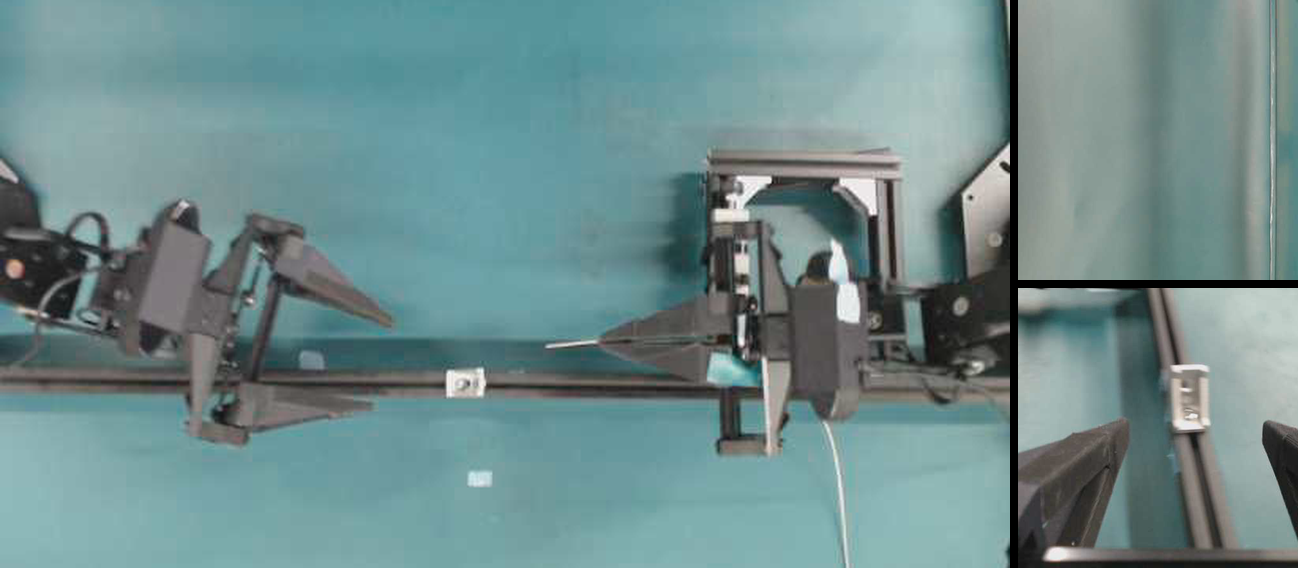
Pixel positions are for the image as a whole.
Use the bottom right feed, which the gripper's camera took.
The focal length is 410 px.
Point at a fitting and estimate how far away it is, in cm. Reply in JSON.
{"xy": [1189, 397], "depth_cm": 24.2}
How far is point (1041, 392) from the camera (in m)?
0.29
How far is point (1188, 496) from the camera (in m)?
0.20
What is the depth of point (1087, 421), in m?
0.28
